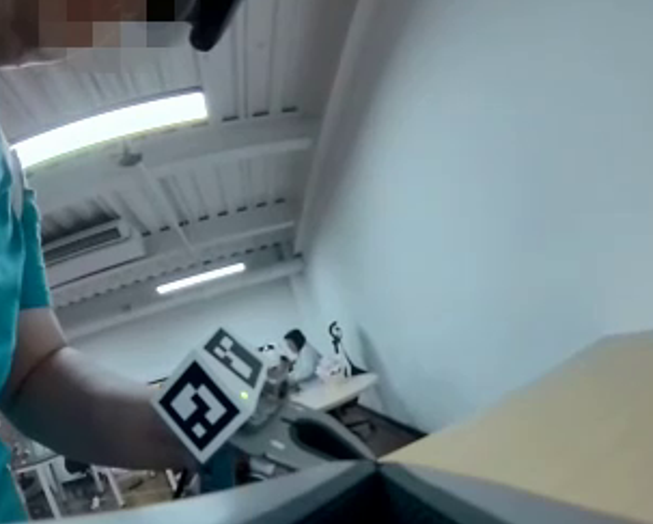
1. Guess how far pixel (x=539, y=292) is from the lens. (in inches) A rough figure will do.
39 inches
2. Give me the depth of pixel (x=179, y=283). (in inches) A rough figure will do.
159 inches
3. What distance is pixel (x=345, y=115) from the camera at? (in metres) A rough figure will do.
2.18 metres
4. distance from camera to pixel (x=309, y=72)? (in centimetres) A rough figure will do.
227 centimetres
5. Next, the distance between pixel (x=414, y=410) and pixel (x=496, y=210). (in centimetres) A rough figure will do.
184 centimetres
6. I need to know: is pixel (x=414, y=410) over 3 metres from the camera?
no
